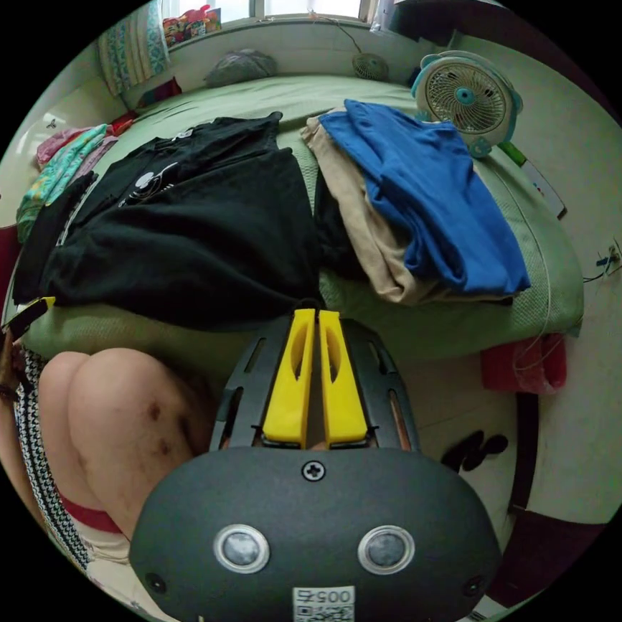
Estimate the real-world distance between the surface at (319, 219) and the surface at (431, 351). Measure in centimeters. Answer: 21.2 centimeters.
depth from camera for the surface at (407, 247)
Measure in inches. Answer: 5.2 inches.
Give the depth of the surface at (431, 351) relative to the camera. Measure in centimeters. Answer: 22.6 centimeters.
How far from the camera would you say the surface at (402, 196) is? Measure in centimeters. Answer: 12.5 centimeters.
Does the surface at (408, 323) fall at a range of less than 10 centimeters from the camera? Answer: No.
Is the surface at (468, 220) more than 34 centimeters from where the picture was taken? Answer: No.
